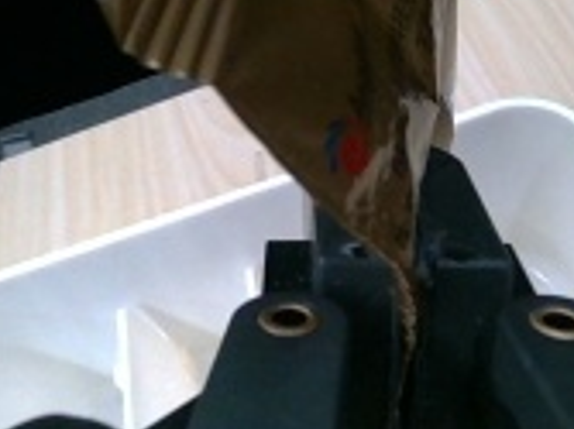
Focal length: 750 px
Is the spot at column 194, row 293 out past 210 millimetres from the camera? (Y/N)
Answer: Y
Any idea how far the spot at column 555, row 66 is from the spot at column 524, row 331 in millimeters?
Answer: approx. 326 millimetres
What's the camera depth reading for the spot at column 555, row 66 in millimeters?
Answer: approx. 365 millimetres
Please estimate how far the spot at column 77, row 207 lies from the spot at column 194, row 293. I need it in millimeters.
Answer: approx. 148 millimetres
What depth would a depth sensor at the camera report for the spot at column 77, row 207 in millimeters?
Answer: approx. 407 millimetres
